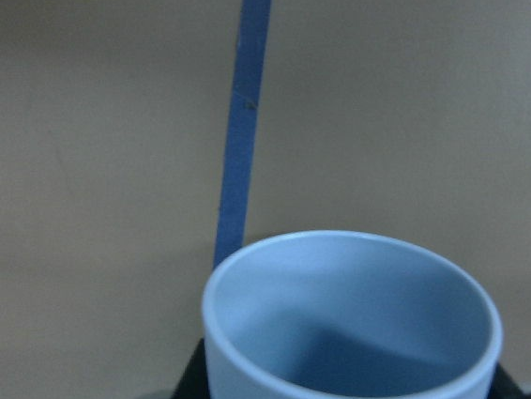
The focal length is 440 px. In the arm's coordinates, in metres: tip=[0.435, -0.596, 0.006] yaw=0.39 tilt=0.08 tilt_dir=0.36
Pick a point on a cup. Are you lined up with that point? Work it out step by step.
Cup: at (375, 324)
Where the gripper would land: (334, 350)
Error right in the image ~ 0.014 m
Error up in the image ~ 0.011 m
Image right, in the arm's axes = (cos(yaw), sin(yaw)) = (cos(0.39), sin(0.39)) = (0.925, 0.380)
Image up, in the arm's axes = (-sin(yaw), cos(yaw)) = (-0.380, 0.925)
Move = error right * image right + error up * image up = 0.014 * (0.925, 0.380) + 0.011 * (-0.380, 0.925) = (0.009, 0.015) m
New position = tip + move = (0.435, -0.596) + (0.009, 0.015) = (0.444, -0.581) m
Distance to move = sqrt(0.009**2 + 0.015**2) = 0.017 m
Lined up (within 0.02 m)? 0.017 < 0.02, so yes
